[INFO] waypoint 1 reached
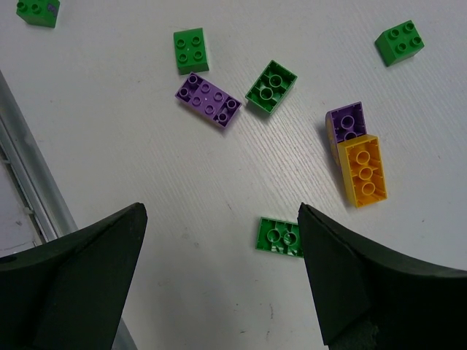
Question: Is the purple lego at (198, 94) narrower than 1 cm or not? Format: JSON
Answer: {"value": false}

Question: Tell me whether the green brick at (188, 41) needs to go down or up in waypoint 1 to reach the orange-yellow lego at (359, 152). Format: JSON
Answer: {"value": "down"}

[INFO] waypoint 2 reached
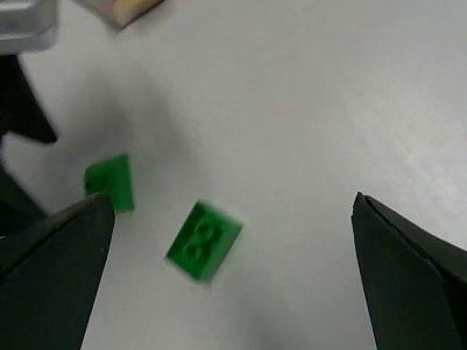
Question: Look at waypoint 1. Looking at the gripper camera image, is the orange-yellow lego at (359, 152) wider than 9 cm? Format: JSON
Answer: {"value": false}

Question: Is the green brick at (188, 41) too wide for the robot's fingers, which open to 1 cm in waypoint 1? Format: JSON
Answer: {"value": true}

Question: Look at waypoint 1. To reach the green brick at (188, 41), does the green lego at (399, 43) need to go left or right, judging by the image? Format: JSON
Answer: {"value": "left"}

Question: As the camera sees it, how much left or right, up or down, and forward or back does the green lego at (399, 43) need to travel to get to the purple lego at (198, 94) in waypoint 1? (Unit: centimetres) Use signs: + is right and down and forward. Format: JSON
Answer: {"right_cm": -20.3, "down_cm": 5.0, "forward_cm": 0.9}

